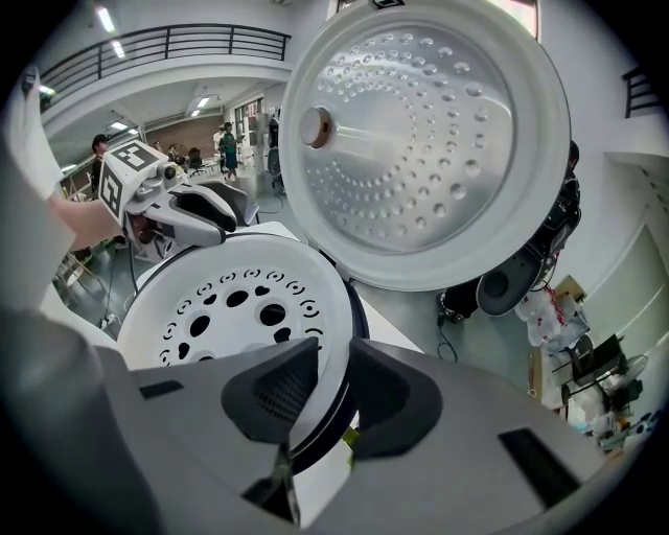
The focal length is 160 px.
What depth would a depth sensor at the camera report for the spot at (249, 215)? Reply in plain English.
Estimated at 1.27 meters.
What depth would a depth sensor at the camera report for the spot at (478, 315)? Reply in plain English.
Estimated at 1.35 meters.
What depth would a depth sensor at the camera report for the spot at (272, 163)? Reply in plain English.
Estimated at 2.00 meters.
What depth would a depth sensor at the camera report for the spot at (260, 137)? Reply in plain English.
Estimated at 3.57 meters.
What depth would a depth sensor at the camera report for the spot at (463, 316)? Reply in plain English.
Estimated at 1.25 meters.
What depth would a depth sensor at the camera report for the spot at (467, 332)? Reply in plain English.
Estimated at 1.22 meters.
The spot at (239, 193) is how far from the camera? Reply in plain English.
Around 1.02 meters.
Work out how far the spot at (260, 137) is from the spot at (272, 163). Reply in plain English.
Looks like 2.90 meters.
